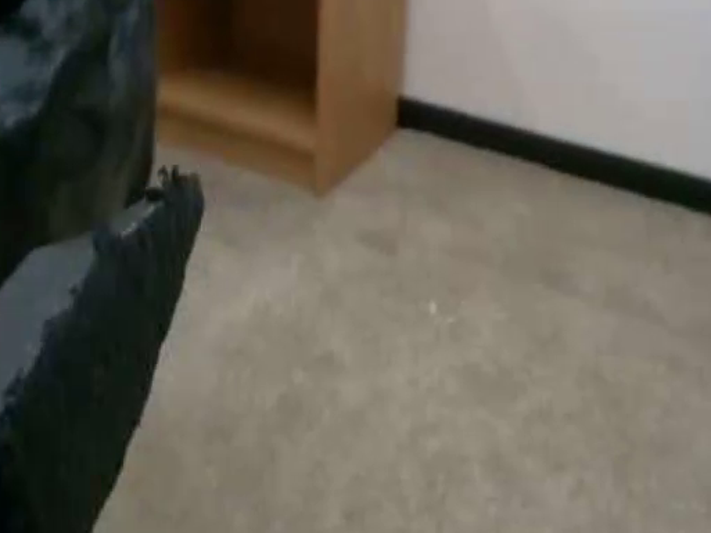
Could you estimate how far the surface at <499, 108> is from the camera? Reply in plain English. Seen from the camera, the surface at <499, 108> lies at a depth of 125.8 cm.
From this vantage point, how far off is the surface at <692, 25>? Reply in plain English. Along the camera's viewing axis, the surface at <692, 25> is 106.4 cm out.
what's the real distance the surface at <649, 17> to the surface at <246, 409>
Reply in plain English. The direct distance between the surface at <649, 17> and the surface at <246, 409> works out to 82.9 cm.
What depth would a depth sensor at the camera report for the surface at <246, 409>? Reply in plain English. Seen from the camera, the surface at <246, 409> lies at a depth of 73.9 cm.
Please compute the straight-line distance between the surface at <460, 150> and the surface at <653, 47>. Reply in plain English. As the crow flies, the surface at <460, 150> to the surface at <653, 47> is 37.6 cm.
